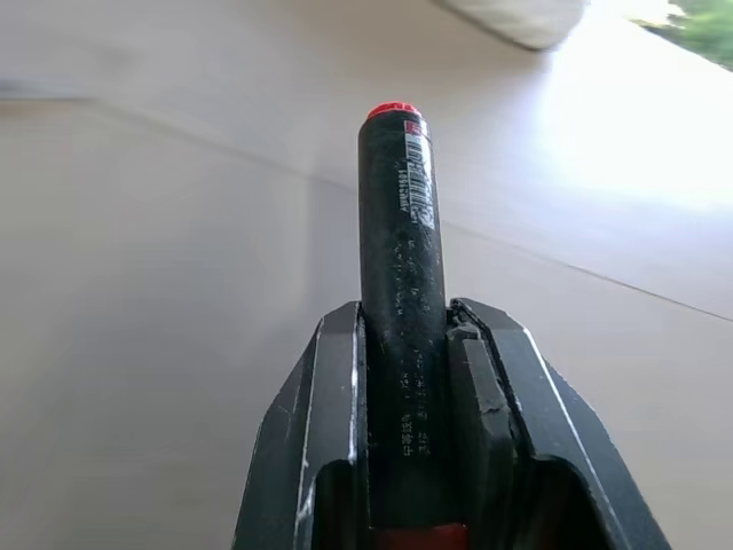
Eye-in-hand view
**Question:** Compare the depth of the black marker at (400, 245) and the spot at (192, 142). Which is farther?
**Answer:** The spot at (192, 142).

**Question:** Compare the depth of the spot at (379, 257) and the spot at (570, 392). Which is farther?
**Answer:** The spot at (379, 257).

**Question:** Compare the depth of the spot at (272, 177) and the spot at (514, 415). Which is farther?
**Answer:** The spot at (272, 177).

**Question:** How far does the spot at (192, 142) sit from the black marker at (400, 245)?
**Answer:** Around 104 mm.

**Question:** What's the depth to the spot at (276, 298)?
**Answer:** Around 133 mm.

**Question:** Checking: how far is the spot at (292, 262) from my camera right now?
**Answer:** Around 145 mm.

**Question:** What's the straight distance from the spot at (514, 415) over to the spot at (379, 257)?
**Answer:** Around 42 mm.

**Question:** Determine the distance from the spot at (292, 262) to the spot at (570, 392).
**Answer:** Around 97 mm.

